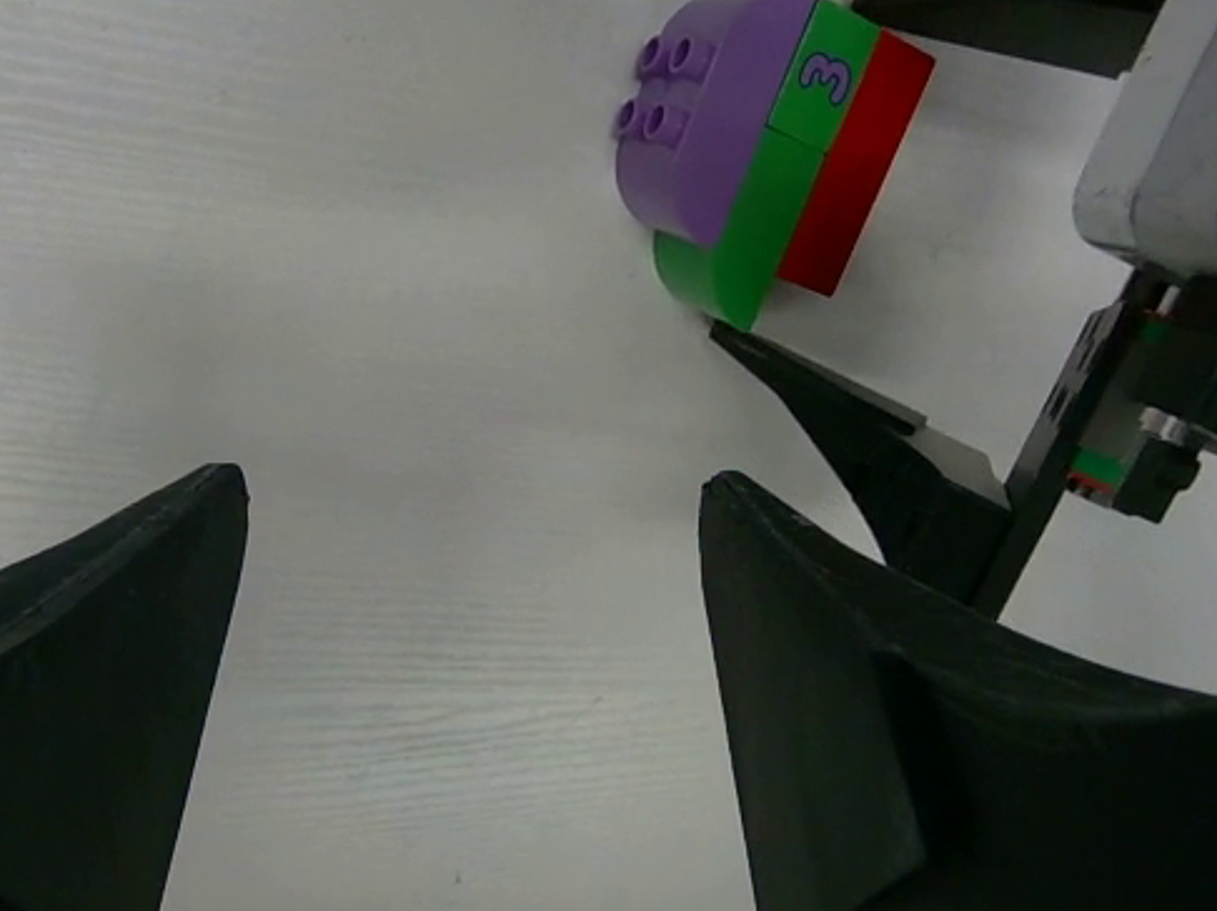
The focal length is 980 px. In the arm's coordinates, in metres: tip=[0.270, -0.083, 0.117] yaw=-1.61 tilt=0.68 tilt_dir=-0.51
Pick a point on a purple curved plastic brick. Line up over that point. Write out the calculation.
Purple curved plastic brick: pixel (714, 68)
Going straight down, the gripper lands at: (335, 335)
Error right in the image ≈ 0.082 m
Error up in the image ≈ 0.064 m
Image right, in the arm's axes = (cos(yaw), sin(yaw)) = (cos(-1.61), sin(-1.61)) = (-0.039, -0.999)
Image up, in the arm's axes = (-sin(yaw), cos(yaw)) = (0.999, -0.039)
Move = error right × image right + error up × image up = 0.082 × (-0.039, -0.999) + 0.064 × (0.999, -0.039) = (0.061, -0.084) m
Goal = tip + move = (0.270, -0.083) + (0.061, -0.084) = (0.331, -0.167) m
Distance to move = √(0.061² + (-0.084)²) = 0.104 m
Lined up before moving (within 0.02 m)? 0.104 ≥ 0.02, so no
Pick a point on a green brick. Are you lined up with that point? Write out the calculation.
Green brick: pixel (837, 48)
Going straight down, the gripper lands at: (335, 335)
Error right in the image ≈ 0.113 m
Error up in the image ≈ 0.069 m
Image right, in the arm's axes = (cos(yaw), sin(yaw)) = (cos(-1.61), sin(-1.61)) = (-0.039, -0.999)
Image up, in the arm's axes = (-sin(yaw), cos(yaw)) = (0.999, -0.039)
Move = error right × image right + error up × image up = 0.113 × (-0.039, -0.999) + 0.069 × (0.999, -0.039) = (0.065, -0.116) m
Goal = tip + move = (0.270, -0.083) + (0.065, -0.116) = (0.335, -0.199) m
Distance to move = √(0.065² + (-0.116)²) = 0.133 m
Lined up (within 0.02 m)? 0.133 ≥ 0.02, so no
